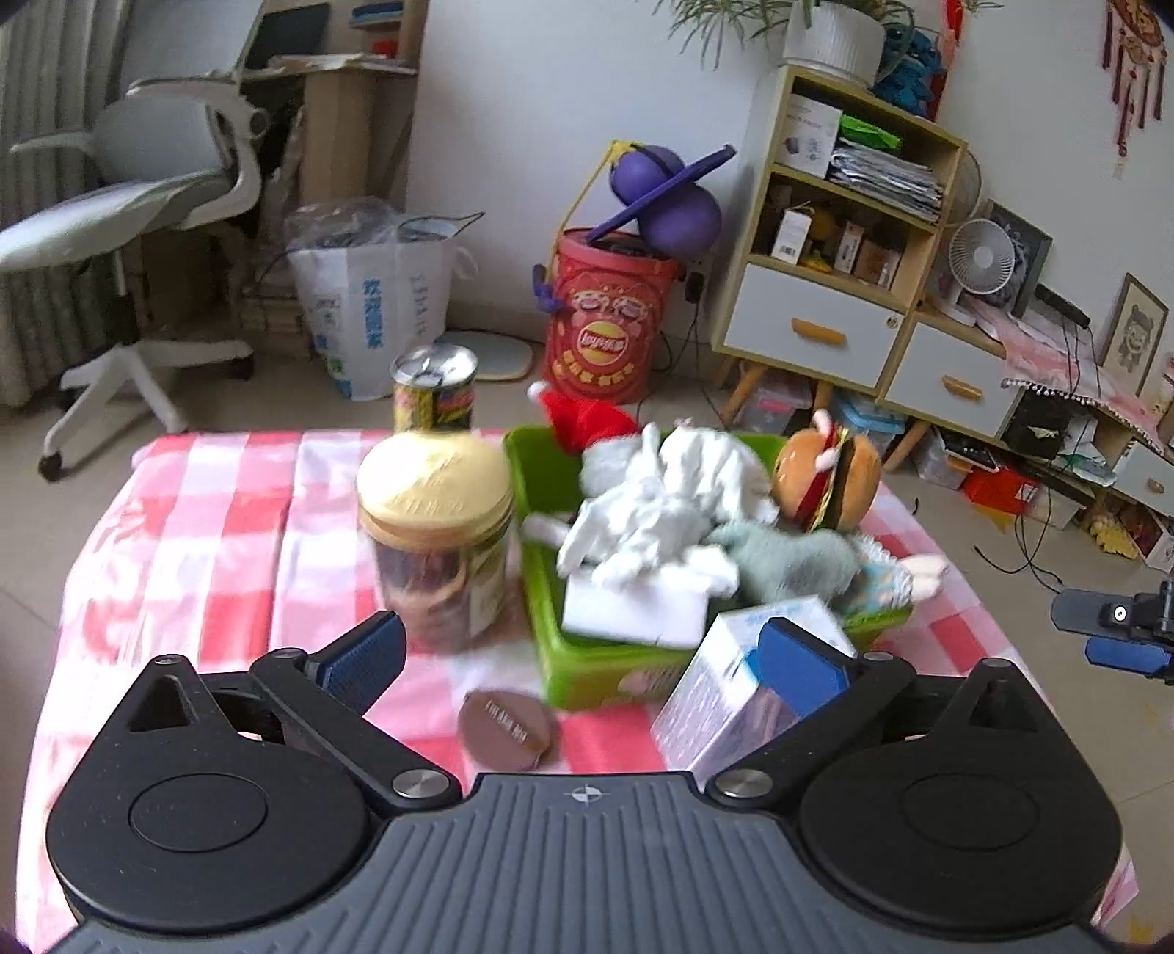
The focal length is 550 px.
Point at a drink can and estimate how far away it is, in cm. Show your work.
Location: (434, 390)
Opposite edges: (393, 387), (473, 386)
Size in the image = √((473 − 393)² + (387 − 386)²) = 80 px
True size ≈ 4.8 cm
Depth = focal length × true size / size in the image = 550 × 4.8 / 80 = 33.0 cm
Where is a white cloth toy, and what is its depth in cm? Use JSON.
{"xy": [654, 507], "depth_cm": 29.2}
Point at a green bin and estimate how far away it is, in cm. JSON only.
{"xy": [540, 470], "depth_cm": 40.9}
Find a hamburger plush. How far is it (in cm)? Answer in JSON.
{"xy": [830, 478], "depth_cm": 33.0}
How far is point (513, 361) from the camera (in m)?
1.262
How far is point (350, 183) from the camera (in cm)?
108.2
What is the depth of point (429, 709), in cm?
28.0
